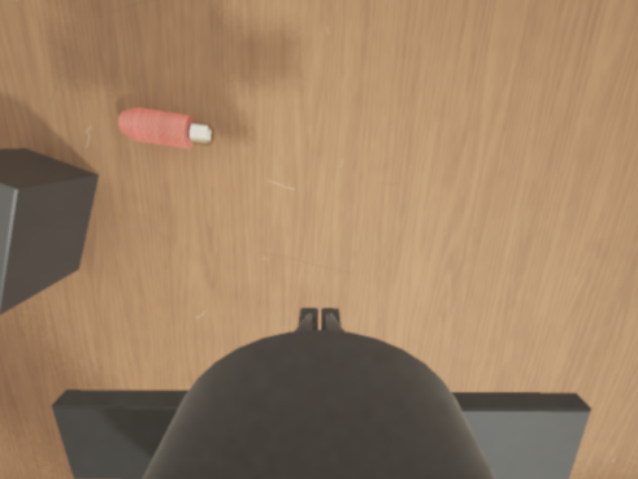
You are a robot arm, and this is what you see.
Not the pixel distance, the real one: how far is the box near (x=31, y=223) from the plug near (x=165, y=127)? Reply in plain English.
I get 88 mm.
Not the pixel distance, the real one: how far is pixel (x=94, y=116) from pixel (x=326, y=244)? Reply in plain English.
I get 174 mm.
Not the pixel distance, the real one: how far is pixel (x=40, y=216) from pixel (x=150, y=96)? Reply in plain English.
I get 95 mm.
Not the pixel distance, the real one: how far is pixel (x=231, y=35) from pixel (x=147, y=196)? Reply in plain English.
I get 118 mm.
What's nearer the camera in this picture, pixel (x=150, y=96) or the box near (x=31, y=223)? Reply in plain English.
It's the box near (x=31, y=223).
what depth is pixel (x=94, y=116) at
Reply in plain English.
Around 212 mm.
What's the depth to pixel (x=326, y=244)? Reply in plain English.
I'd estimate 243 mm.
